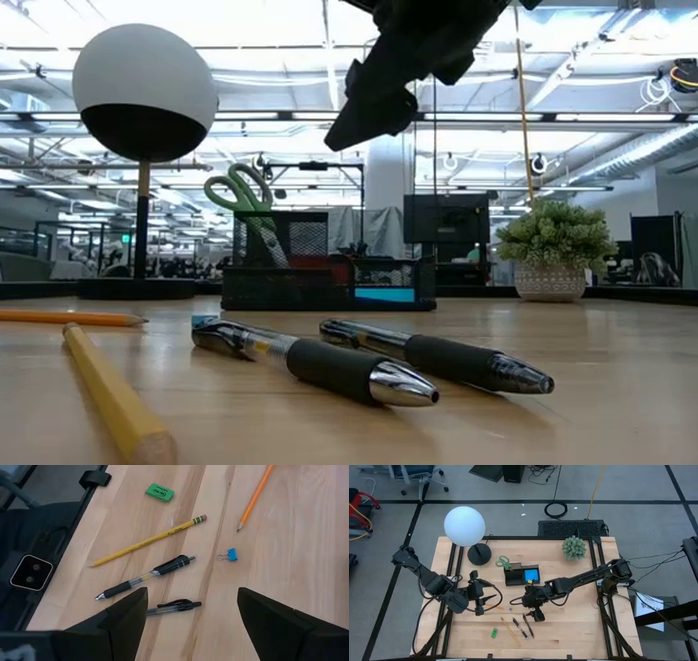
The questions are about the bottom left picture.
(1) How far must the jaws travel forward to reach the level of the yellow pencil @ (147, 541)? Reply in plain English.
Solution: For the fingertips to be even with the yellow pencil @ (147, 541), the arm must advance 15.4cm.
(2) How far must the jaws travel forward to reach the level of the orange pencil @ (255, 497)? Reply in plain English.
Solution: For the fingertips to be even with the orange pencil @ (255, 497), the arm must advance 17.2cm.
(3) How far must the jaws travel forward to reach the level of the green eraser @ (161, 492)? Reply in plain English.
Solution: For the fingertips to be even with the green eraser @ (161, 492), the arm must advance 20.7cm.
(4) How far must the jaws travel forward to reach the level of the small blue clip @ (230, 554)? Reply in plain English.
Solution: For the fingertips to be even with the small blue clip @ (230, 554), the arm must advance 12.4cm.
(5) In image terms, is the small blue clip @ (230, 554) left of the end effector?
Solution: No.
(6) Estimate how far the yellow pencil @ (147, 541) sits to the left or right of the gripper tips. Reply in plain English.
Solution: The side-to-side move that centers the gripper on the yellow pencil @ (147, 541) is 5.1cm to the left.
